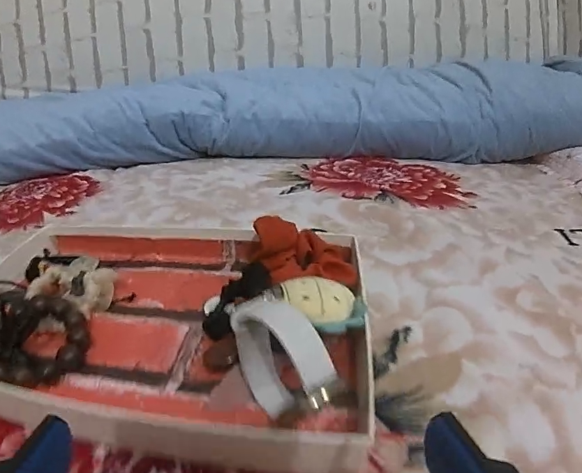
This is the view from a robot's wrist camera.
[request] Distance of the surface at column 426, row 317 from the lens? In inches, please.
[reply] Approx. 13.1 in
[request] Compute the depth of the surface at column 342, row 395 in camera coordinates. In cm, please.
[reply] Approx. 25.1 cm
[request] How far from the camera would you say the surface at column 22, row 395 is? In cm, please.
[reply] Approx. 19.5 cm
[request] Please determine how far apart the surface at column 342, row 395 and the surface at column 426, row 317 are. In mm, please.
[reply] Approx. 118 mm
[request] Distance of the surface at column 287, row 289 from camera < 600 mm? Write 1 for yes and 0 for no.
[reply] 1
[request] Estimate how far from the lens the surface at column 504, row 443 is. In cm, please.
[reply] Approx. 21.1 cm
